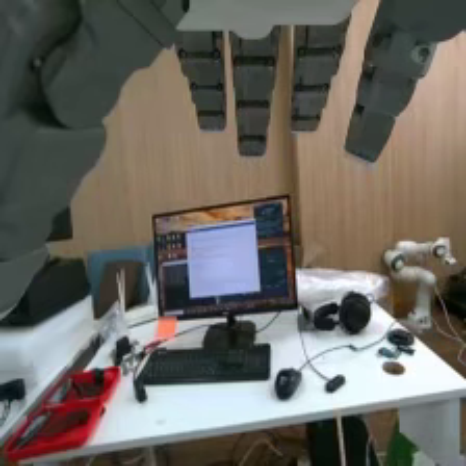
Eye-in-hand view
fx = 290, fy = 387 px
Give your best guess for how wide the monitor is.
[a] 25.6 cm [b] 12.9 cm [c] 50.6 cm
[c]
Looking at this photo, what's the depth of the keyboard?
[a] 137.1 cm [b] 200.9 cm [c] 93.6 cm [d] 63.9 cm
[c]
